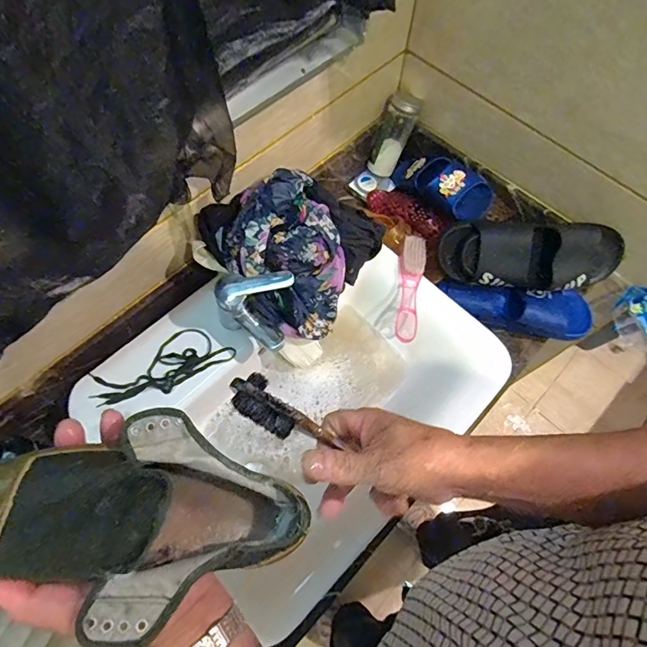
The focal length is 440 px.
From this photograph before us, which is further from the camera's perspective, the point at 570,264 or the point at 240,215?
the point at 570,264

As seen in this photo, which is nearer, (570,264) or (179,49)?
(179,49)

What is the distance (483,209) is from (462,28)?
0.937 ft

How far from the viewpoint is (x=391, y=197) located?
878 millimetres

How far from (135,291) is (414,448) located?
549mm

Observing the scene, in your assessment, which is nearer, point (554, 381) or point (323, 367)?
point (323, 367)

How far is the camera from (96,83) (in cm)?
38.0

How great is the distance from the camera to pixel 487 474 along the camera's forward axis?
34.8cm

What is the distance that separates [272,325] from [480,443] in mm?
353

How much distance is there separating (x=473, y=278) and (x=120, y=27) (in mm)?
607

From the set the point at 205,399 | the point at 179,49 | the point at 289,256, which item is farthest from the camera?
the point at 205,399

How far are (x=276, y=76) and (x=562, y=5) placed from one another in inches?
15.53

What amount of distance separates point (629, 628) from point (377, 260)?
61.5 centimetres

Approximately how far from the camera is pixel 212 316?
27.70 inches

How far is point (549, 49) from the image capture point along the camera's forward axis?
2.070 ft

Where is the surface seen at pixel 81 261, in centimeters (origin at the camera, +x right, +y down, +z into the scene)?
(-26.9, -6.9, 48.7)

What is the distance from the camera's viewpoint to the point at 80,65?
36.2 centimetres

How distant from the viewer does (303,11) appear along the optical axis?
522 millimetres

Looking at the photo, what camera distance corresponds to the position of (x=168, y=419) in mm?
352

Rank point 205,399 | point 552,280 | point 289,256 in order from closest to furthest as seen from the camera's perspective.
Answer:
point 289,256 < point 205,399 < point 552,280

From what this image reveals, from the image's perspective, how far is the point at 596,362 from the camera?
5.039 ft

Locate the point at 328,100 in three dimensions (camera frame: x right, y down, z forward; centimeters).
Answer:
(0.8, -37.5, 73.2)

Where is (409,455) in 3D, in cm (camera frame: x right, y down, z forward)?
(6.9, 10.5, 34.9)
